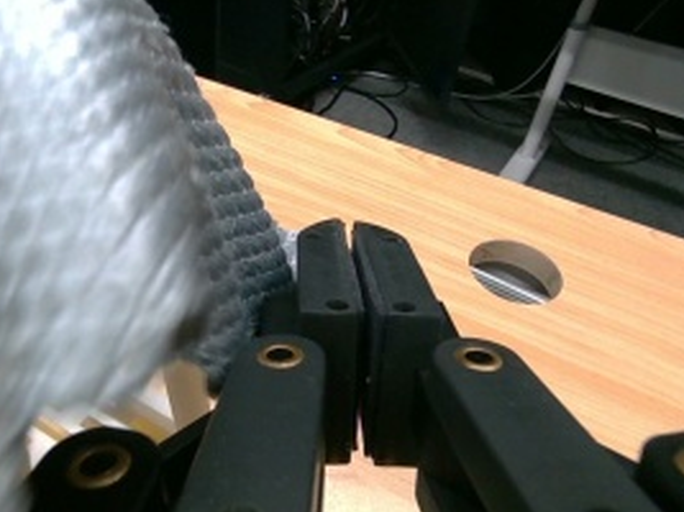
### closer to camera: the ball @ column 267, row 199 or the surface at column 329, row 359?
not visible

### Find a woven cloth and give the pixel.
column 16, row 200

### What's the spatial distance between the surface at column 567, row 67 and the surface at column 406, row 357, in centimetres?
approximately 148.2 cm

